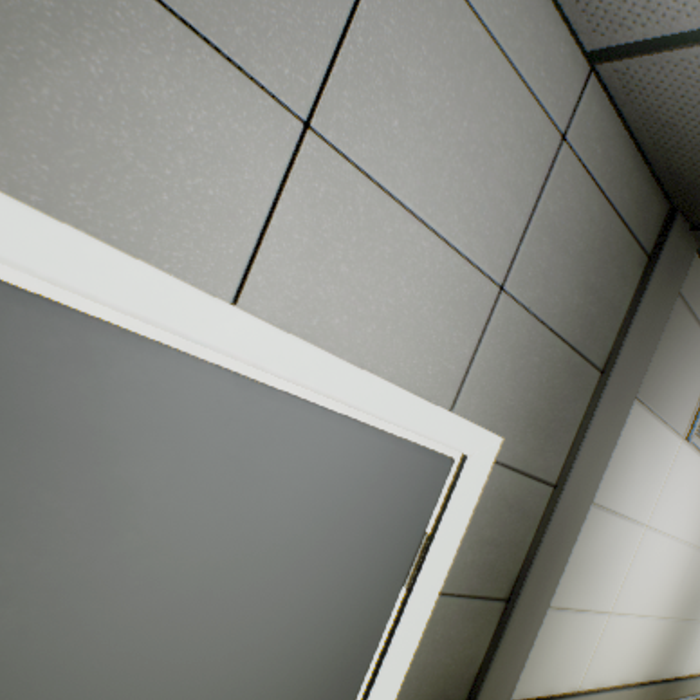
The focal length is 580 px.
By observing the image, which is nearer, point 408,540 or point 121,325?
point 121,325

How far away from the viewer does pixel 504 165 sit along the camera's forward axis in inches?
65.7

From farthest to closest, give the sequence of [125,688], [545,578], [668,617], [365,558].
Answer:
[668,617]
[545,578]
[365,558]
[125,688]

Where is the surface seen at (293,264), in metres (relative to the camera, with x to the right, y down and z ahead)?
(-0.13, -0.18, 1.28)

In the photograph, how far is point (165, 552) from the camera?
1.18 m

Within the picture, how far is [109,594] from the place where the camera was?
3.65ft

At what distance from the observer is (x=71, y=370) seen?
39.3 inches

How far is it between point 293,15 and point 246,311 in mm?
570

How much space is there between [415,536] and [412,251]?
0.85m

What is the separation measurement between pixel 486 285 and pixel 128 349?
3.48ft

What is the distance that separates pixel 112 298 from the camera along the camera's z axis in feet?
3.33

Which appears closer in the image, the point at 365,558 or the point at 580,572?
the point at 365,558

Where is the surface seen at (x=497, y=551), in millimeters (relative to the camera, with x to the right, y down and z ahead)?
(542, 750, 2081)

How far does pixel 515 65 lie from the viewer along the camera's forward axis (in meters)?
1.62

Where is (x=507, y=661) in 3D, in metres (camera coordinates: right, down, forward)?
(0.64, 1.27, 2.25)

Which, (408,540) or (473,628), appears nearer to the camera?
(408,540)

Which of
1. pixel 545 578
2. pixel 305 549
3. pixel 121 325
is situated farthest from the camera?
pixel 545 578

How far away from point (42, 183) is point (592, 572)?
2.75 metres

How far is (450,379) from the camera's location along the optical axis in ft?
5.59

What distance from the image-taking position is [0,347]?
3.03 ft

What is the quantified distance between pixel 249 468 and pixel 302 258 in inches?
18.9

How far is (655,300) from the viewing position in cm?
240

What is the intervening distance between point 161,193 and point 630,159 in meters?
1.71
